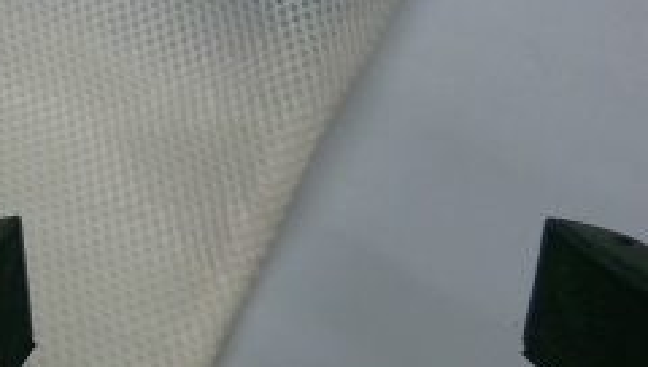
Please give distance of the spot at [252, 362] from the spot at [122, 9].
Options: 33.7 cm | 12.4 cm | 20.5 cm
12.4 cm
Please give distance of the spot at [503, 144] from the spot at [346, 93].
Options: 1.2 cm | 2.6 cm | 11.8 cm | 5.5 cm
5.5 cm
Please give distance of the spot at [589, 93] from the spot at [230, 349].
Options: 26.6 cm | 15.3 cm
15.3 cm
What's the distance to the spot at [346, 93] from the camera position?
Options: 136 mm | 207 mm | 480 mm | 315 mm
207 mm
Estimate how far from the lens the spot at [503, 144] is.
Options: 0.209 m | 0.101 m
0.209 m
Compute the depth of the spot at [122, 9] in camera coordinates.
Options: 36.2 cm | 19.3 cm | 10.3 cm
19.3 cm
